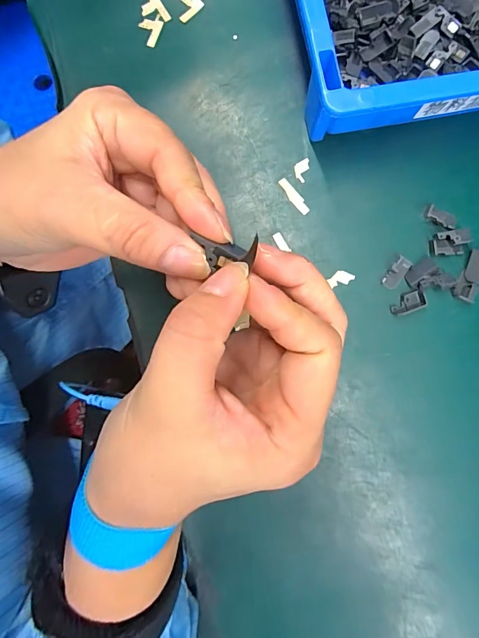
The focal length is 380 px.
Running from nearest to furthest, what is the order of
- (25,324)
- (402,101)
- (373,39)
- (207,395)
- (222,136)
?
(207,395), (402,101), (373,39), (222,136), (25,324)

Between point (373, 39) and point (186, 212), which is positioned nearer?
point (186, 212)

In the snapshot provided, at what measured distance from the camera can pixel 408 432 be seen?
24.3cm

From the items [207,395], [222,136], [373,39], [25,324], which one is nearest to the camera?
[207,395]

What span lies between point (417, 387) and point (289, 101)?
0.21m

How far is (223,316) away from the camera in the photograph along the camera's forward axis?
0.403 ft

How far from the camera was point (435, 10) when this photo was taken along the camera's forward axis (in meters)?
0.19

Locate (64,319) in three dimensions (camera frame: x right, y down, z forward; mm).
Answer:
(-136, -9, 334)

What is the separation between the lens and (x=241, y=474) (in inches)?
5.48

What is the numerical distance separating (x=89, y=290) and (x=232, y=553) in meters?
0.23

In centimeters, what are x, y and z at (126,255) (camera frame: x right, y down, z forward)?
(-3.7, -2.5, 13.4)

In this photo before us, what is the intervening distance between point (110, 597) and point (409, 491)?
16.2 centimetres

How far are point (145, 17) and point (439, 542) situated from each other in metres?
0.40

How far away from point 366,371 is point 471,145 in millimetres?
172

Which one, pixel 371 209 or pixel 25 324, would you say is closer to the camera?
pixel 371 209

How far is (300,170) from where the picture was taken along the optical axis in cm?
24.0

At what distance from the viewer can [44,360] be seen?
313 mm

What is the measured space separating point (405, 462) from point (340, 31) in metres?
0.27

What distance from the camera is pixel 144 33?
0.25m

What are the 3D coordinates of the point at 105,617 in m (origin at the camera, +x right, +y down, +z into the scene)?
(-0.047, 0.106, 0.185)

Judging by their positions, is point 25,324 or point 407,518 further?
point 25,324

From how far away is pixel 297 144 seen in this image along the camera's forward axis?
239 mm

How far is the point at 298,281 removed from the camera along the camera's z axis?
0.465 ft
